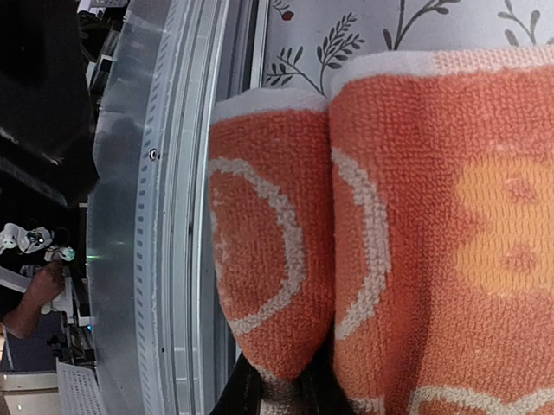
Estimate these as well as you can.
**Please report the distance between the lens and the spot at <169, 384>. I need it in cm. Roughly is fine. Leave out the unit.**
19

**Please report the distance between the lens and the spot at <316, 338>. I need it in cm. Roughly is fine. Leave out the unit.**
7

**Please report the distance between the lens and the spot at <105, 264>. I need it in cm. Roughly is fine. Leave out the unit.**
36

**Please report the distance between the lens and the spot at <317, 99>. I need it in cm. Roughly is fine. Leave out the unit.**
7

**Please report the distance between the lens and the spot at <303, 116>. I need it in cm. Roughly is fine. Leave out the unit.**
7

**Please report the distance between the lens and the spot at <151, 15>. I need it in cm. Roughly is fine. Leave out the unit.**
33

